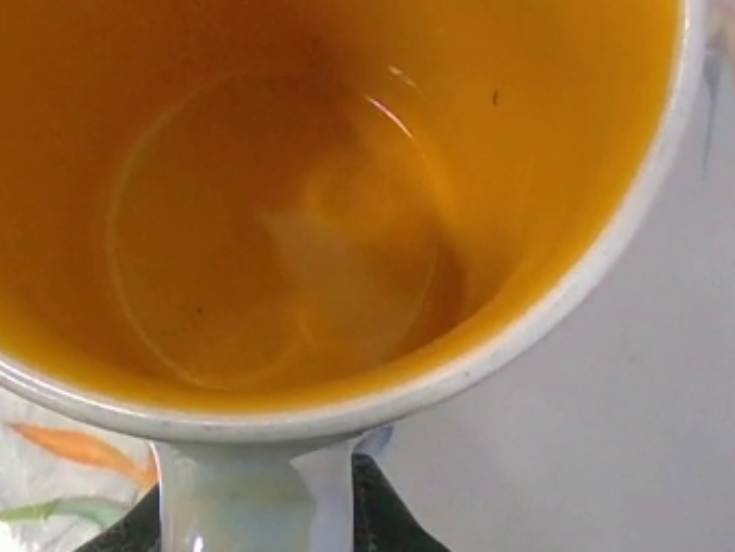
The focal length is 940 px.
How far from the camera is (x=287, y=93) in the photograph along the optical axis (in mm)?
176

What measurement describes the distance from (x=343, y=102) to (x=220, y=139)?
0.02 m

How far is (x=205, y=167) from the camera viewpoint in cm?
17.3

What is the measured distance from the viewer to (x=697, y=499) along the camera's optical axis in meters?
0.21

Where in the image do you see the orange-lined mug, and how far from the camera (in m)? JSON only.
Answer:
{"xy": [251, 121], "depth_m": 0.175}

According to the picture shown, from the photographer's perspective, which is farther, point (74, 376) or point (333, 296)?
point (333, 296)

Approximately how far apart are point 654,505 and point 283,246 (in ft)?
0.33

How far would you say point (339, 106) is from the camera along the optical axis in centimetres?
17.6

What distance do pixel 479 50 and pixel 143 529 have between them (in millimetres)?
85

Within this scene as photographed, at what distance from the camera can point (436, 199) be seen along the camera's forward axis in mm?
175

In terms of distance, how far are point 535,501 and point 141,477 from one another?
0.285 ft

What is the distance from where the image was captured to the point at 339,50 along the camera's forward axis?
0.545 feet

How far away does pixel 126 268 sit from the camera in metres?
0.17

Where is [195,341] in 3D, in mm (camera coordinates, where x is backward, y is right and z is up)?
(-165, -31, -12)

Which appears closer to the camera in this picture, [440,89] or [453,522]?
[440,89]

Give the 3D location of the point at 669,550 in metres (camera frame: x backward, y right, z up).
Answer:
(-0.205, 0.066, -0.061)

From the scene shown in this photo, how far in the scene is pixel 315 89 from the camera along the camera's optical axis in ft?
0.58

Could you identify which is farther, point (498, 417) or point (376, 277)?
point (498, 417)
